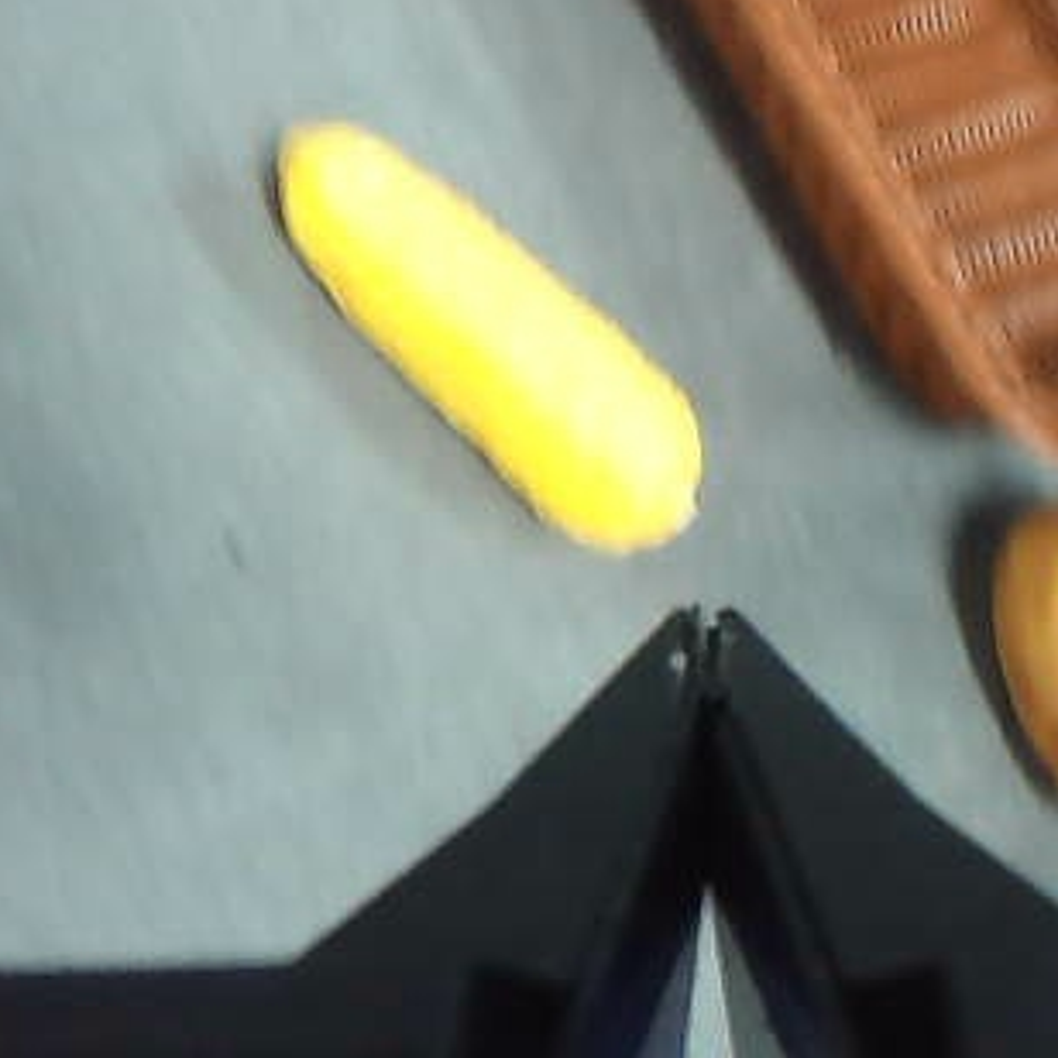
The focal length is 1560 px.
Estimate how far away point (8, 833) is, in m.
0.32
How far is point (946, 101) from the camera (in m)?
0.55
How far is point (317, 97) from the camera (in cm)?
42.7
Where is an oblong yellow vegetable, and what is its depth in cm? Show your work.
Position in the image: (513, 355)
Opposite edges: (291, 131), (684, 524)
Span in the image = √((684 - 291)² + (524 - 131)²) = 556 px
Real span ≈ 14.1 cm
Depth = focal length × real span / span in the image = 1560 × 14.1 / 556 = 39.6 cm
